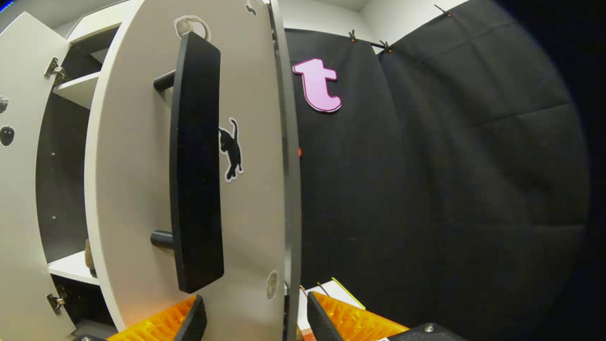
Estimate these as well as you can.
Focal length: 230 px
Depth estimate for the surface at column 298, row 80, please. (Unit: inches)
approximately 36.4 inches
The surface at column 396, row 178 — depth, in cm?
approximately 93.1 centimeters
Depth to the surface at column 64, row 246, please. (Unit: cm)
approximately 27.2 centimeters
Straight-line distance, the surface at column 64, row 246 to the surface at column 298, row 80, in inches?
approximately 41.7 inches
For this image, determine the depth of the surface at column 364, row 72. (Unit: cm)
approximately 100.5 centimeters
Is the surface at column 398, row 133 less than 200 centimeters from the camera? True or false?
true
